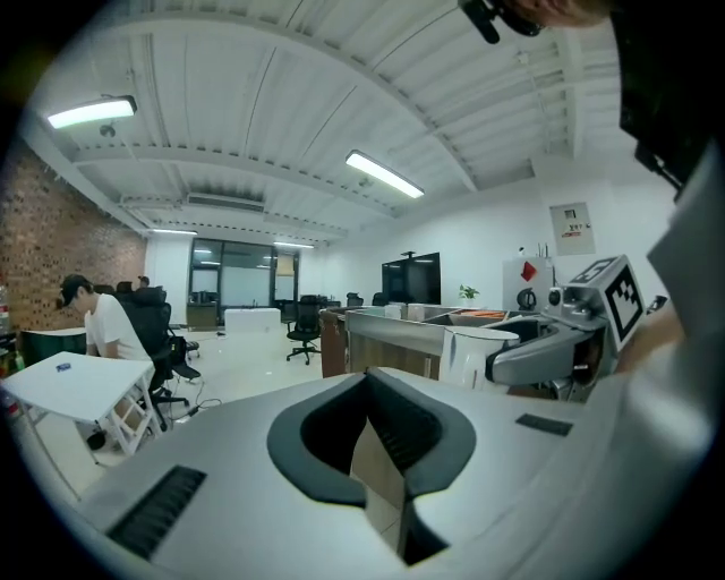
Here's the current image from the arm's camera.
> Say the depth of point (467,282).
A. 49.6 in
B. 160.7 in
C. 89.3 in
C
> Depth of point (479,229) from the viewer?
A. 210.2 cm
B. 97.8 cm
A
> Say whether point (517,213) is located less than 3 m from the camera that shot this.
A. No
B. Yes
B
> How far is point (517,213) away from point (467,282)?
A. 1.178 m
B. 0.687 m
A
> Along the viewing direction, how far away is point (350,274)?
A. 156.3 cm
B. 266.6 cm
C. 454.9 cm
C
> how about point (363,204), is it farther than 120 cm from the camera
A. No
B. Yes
B
